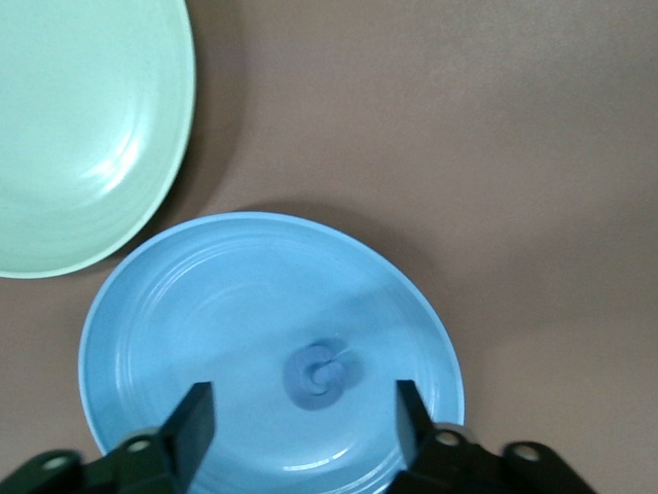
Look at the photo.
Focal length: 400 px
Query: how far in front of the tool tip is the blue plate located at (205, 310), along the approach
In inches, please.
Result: 2.4 inches ahead.
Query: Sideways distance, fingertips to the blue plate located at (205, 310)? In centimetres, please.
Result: Something like 5.9 centimetres to the left.
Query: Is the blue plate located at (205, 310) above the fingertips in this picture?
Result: Yes.
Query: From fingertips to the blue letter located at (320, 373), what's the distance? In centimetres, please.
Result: roughly 5.6 centimetres
